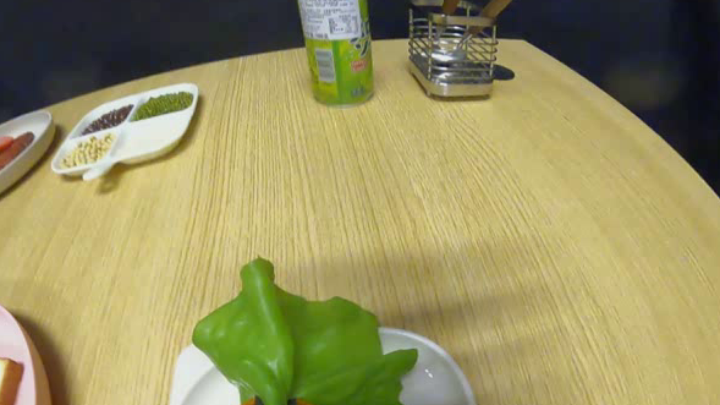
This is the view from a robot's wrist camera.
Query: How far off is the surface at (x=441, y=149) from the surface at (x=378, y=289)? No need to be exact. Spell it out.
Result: six inches
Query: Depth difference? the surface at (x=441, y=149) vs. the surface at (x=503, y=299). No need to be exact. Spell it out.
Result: four inches
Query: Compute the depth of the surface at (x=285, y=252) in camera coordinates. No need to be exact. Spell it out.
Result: nine inches
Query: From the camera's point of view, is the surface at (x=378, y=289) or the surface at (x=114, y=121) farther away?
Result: the surface at (x=114, y=121)
